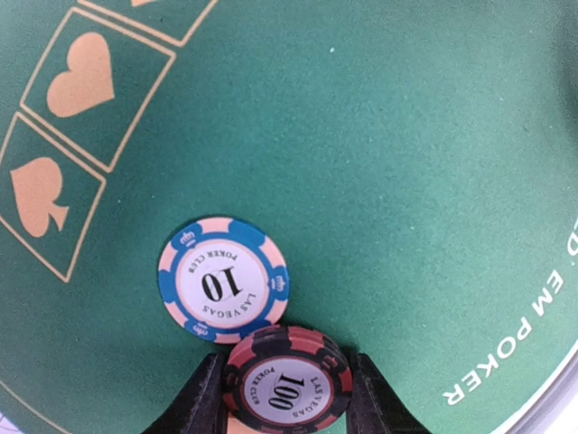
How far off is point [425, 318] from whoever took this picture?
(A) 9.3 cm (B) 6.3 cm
(A) 9.3 cm

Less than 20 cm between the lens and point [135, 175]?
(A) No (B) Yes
(B) Yes

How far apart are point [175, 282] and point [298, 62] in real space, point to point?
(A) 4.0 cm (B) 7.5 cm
(B) 7.5 cm

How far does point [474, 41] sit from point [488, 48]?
0.6 cm.

